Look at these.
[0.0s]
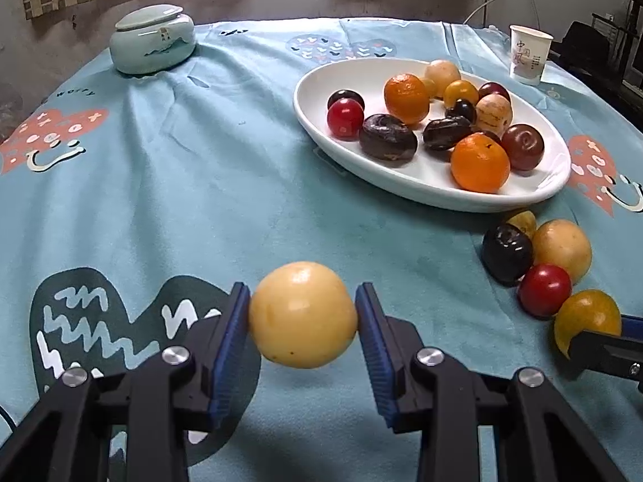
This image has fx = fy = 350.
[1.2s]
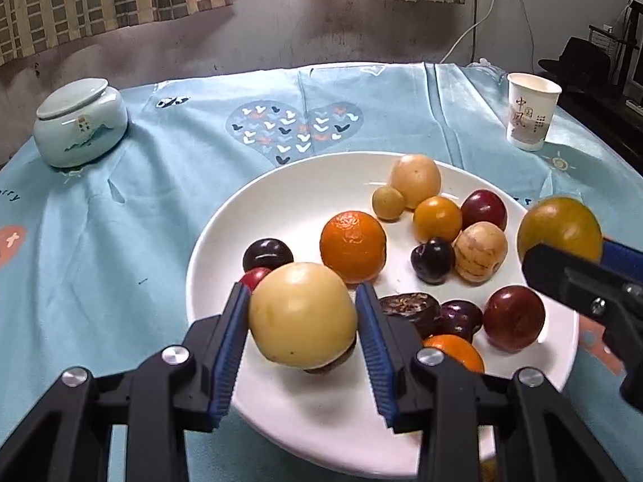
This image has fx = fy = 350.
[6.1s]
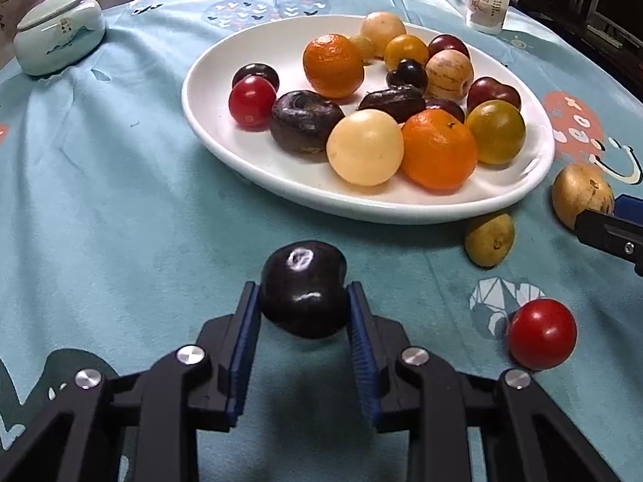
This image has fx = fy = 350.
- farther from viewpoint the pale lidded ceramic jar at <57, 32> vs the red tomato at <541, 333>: The pale lidded ceramic jar
